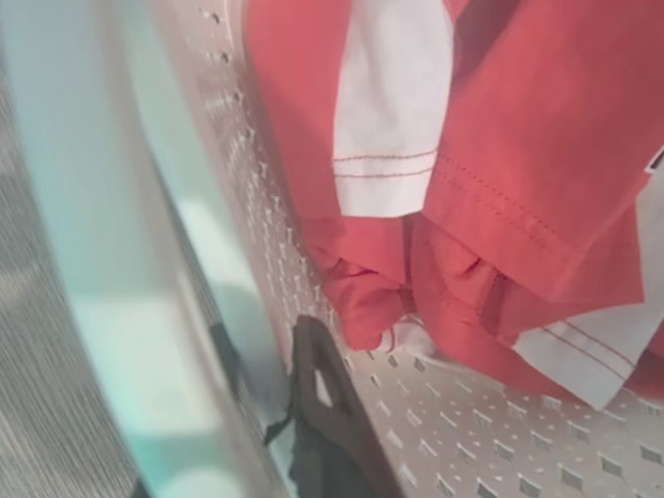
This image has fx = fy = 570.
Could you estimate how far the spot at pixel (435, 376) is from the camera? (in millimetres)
195 mm or so.
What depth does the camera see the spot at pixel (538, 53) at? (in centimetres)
About 14.6 cm.
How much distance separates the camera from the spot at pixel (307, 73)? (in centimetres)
15.6 cm, roughly.
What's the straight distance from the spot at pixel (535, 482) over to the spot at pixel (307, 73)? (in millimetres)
Estimated: 130 mm.
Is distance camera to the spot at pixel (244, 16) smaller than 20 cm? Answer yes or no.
yes
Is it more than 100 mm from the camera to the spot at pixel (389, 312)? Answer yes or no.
yes
